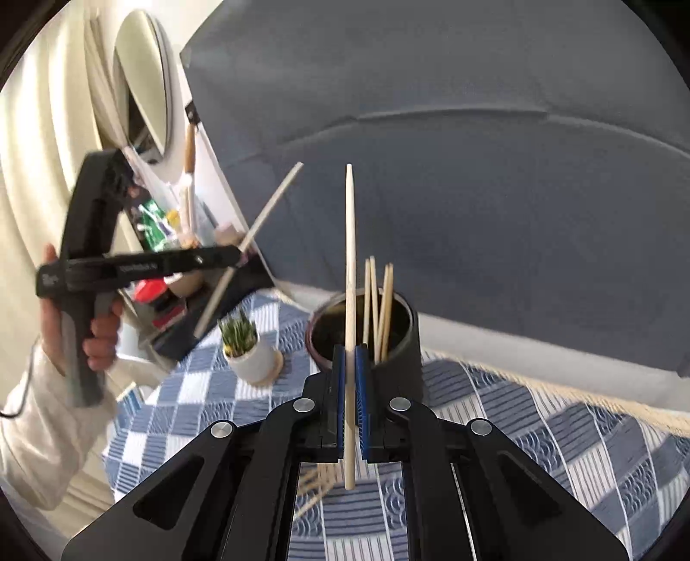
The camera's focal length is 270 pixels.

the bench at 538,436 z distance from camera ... 22.1 cm.
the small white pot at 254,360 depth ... 38.0 cm.
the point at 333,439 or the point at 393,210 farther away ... The point at 393,210.
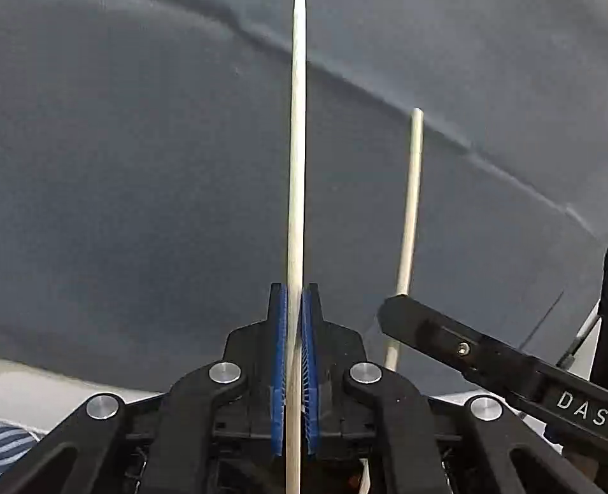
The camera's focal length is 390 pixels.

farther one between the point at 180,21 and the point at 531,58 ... The point at 531,58.
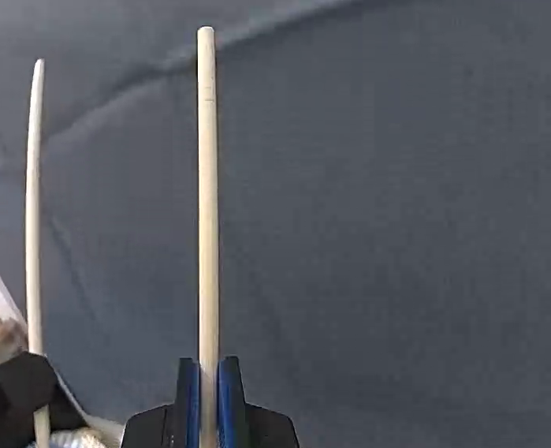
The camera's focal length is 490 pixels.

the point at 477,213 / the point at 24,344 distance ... 54.0 cm.
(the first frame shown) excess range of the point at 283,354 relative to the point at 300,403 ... 37.2 cm.
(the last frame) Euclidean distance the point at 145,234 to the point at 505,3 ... 24.7 cm.
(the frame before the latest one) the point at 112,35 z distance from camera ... 17.3 cm.
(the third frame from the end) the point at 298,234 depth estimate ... 48.9 cm.
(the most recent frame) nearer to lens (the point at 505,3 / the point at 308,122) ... The point at 505,3.
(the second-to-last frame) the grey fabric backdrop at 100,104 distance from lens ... 19.1 cm.
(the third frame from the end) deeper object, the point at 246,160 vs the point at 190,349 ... The point at 190,349.
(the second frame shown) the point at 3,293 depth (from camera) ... 22.9 cm.
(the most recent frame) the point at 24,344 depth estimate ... 52.8 cm.
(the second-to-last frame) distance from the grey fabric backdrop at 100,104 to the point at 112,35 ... 4.1 cm.
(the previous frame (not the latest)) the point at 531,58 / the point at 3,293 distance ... 47.4 cm.
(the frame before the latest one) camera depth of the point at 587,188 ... 40.1 cm.
